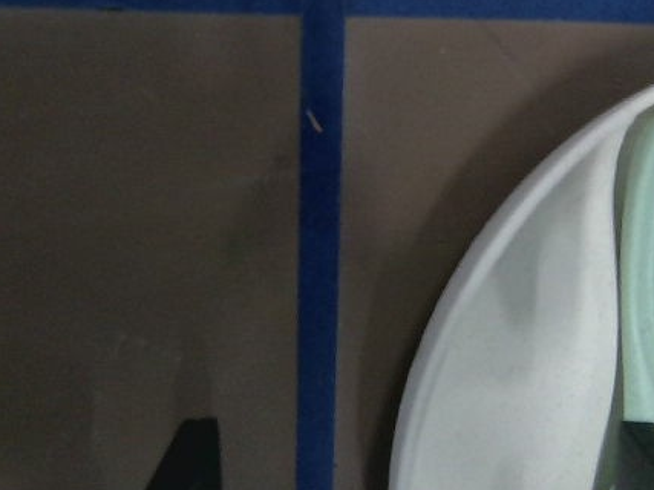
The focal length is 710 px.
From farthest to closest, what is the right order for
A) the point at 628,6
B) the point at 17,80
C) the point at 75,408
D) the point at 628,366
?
1. the point at 628,366
2. the point at 628,6
3. the point at 75,408
4. the point at 17,80

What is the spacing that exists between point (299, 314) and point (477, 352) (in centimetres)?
5.1

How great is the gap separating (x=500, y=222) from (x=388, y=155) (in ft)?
0.11

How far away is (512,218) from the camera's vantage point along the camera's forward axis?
0.17m

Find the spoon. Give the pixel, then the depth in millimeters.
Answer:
[647,307], 204 millimeters

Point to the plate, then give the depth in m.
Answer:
[509, 366], 0.196 m

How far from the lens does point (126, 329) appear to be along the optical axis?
0.16m

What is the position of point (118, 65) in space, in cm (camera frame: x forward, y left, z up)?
(14.0, 4.1, 3.6)

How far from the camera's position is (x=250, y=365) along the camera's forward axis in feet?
0.56

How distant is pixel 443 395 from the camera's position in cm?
18.8

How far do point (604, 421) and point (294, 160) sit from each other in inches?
5.14

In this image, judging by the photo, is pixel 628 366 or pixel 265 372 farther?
pixel 628 366

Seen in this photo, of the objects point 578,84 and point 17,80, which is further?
point 578,84

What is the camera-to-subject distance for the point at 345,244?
0.17m

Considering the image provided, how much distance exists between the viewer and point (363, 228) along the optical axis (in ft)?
0.56

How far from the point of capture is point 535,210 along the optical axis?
18.3 centimetres

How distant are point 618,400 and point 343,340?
0.313 ft

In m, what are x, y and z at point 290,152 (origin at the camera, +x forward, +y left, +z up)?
(0.160, 0.008, 0.021)

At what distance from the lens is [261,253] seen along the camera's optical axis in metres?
0.16
